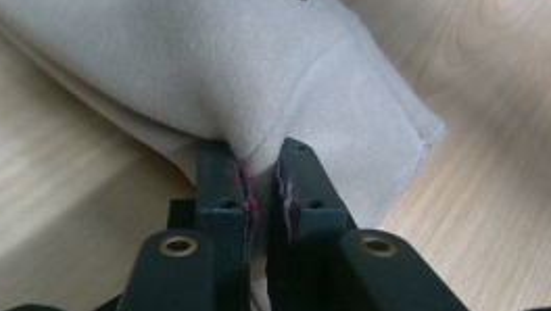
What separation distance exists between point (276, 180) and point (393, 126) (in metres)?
0.08

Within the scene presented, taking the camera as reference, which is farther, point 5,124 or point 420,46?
point 420,46

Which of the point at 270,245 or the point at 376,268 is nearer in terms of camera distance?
the point at 376,268

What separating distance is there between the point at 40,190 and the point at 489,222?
160 mm

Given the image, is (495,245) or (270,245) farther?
(495,245)

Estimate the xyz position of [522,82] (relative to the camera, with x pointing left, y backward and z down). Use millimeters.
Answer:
(-117, -237, -35)

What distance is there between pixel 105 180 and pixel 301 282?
2.47 inches

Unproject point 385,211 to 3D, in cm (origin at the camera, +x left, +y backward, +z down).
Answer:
(-3.4, -15.1, 1.8)

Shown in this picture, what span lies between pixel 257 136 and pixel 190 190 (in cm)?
2.8

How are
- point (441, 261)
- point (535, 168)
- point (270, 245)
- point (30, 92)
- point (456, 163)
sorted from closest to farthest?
1. point (270, 245)
2. point (30, 92)
3. point (441, 261)
4. point (456, 163)
5. point (535, 168)

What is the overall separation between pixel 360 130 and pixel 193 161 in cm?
5.8

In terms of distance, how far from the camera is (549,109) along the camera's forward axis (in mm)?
238

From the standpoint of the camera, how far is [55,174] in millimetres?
110

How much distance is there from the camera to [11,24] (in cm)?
9.7

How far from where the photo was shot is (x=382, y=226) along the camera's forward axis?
0.500ft

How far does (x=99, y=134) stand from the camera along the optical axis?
12.0cm

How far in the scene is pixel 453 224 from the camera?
0.574ft

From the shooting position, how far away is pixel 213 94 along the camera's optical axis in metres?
0.10

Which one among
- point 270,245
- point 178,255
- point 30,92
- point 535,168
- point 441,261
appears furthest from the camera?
point 535,168

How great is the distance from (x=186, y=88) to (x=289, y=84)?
0.03 m

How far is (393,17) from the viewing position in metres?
0.21

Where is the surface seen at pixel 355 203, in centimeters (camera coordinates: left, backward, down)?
(-2.3, -13.9, 1.4)

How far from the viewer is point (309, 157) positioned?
0.10m
